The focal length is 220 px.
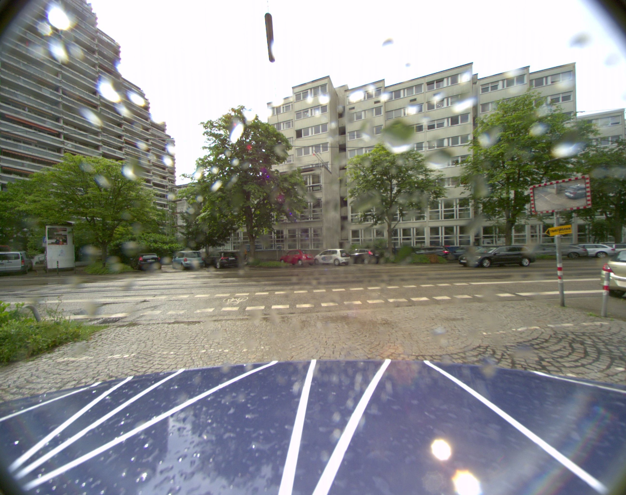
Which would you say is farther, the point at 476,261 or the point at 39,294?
the point at 476,261

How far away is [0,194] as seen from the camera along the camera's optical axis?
28.7 meters

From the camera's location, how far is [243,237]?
31.5 metres

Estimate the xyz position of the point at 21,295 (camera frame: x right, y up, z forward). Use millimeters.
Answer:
(-12310, -1934, 9248)

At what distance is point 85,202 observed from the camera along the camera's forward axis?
17.5m

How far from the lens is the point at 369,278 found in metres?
11.6

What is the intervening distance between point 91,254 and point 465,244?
149ft

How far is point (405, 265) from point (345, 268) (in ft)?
18.4

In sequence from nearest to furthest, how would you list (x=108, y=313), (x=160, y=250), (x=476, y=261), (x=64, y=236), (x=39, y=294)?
(x=108, y=313)
(x=39, y=294)
(x=476, y=261)
(x=64, y=236)
(x=160, y=250)

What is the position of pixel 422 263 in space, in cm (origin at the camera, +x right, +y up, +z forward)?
(944, -115, 1925)

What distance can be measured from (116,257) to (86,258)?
154 inches

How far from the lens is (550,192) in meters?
5.28

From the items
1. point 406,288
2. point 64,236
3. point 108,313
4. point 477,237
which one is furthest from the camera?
point 477,237

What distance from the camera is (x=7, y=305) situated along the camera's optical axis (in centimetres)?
758

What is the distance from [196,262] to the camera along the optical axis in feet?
60.2

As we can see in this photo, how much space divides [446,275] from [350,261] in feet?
28.4

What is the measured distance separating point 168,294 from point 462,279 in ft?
43.8

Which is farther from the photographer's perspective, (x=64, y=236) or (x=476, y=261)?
(x=64, y=236)

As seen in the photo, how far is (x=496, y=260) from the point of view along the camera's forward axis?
14384mm

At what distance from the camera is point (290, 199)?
2132 centimetres

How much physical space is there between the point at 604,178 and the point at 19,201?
68537mm

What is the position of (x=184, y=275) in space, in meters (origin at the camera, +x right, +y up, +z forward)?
(-9.16, -1.78, 15.56)
